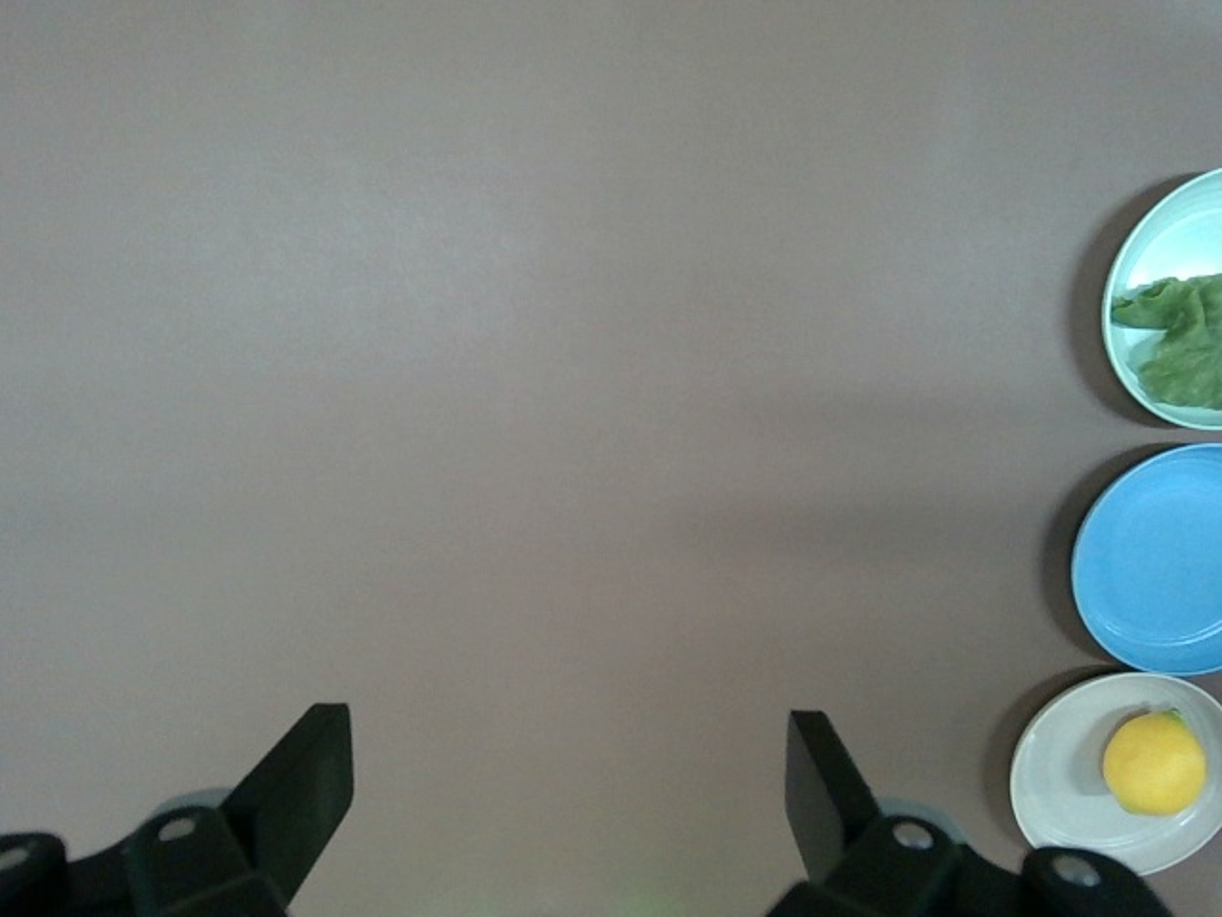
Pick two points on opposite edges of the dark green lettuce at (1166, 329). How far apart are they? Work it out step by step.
True size ≈ 9.5 cm
Opposite edges: (1166, 279), (1166, 402)
Size in the image = 402 - 279 = 123 px
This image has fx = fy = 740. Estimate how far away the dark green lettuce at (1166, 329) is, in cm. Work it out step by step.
Depth = focal length · true size / size in the image = 740 · 9.5 / 123 = 57.2 cm
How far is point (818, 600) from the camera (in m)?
0.630
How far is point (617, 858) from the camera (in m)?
0.678
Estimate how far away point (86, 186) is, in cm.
57.1
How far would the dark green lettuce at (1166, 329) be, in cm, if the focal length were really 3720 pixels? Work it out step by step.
Depth = focal length · true size / size in the image = 3720 · 9.5 / 123 = 287.3 cm
